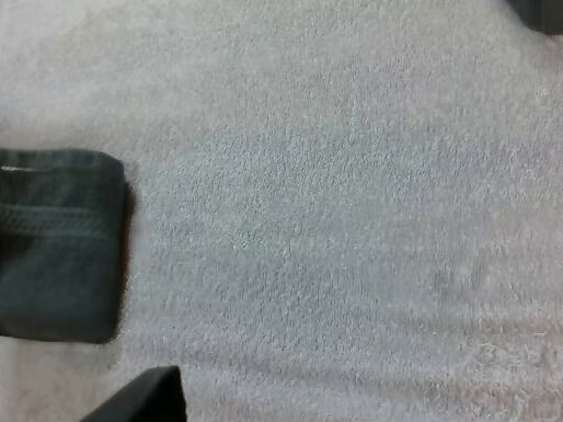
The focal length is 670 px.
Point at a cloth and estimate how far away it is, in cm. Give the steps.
Position in the image: (53, 203)
Opposite edges: (52, 340), (54, 151)
Span in pixels = √((54 − 52)² + (340 − 151)²) = 189 px
Physical span ≈ 15.7 cm
Distance from the camera = focal length × physical span / span in pixels = 670 × 15.7 / 189 = 55.7 cm
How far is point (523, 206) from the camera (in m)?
0.391
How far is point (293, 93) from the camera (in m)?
0.504
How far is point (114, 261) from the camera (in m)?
0.517
